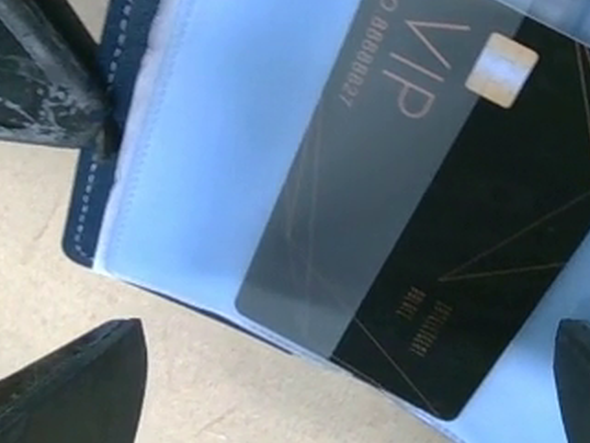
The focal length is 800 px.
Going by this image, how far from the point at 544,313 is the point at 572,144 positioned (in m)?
0.034

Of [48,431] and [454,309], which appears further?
[454,309]

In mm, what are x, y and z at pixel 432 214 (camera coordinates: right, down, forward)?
(26, -1, 147)

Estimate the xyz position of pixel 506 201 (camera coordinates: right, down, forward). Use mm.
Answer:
(38, -4, 140)

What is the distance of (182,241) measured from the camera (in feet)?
0.549

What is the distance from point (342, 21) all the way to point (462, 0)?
2.1cm

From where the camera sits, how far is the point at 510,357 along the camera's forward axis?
0.154 metres

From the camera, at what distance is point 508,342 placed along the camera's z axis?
0.153 meters

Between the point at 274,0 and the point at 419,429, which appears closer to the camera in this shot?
the point at 274,0

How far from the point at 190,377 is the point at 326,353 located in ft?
0.207

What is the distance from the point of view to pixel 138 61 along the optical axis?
147 mm

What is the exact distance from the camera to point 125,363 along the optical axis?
0.442 ft

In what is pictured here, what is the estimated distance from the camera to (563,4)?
0.404 feet

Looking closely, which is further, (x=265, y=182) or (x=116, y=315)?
(x=116, y=315)

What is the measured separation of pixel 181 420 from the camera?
0.229 meters

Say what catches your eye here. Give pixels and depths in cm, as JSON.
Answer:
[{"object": "black VIP card", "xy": [464, 193], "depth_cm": 14.3}]

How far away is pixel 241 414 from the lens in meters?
0.216

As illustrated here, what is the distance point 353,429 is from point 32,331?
0.358ft
